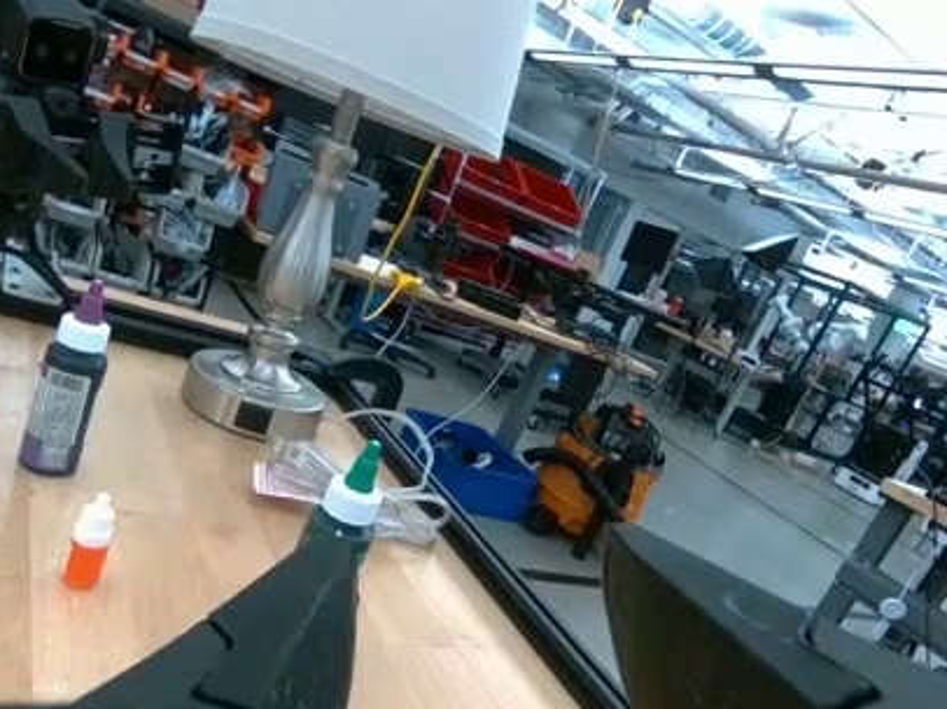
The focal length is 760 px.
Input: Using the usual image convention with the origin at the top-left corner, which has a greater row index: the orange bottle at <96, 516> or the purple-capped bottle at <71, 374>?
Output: The orange bottle.
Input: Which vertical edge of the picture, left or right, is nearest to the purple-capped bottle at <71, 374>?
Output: Left.
